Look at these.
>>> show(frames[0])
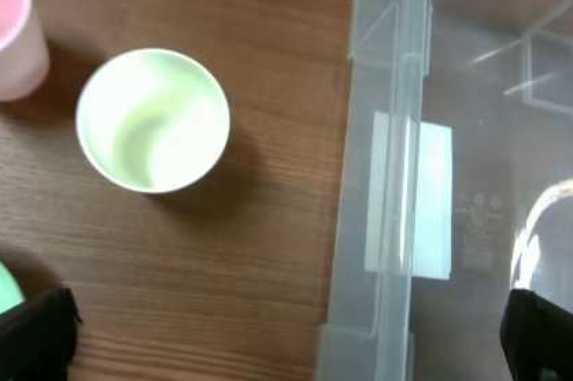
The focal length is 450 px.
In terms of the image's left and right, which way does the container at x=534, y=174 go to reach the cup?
Left
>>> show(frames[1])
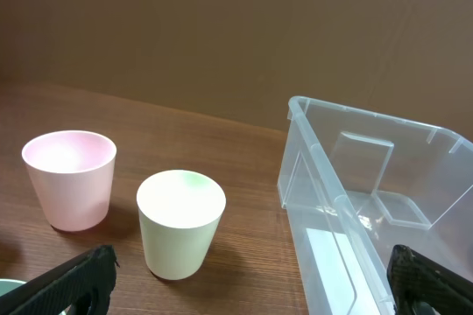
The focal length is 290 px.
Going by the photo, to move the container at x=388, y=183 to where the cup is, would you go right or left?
Left
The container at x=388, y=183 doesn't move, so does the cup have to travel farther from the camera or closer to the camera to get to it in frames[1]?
Farther
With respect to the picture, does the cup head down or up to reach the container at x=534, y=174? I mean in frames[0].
Down
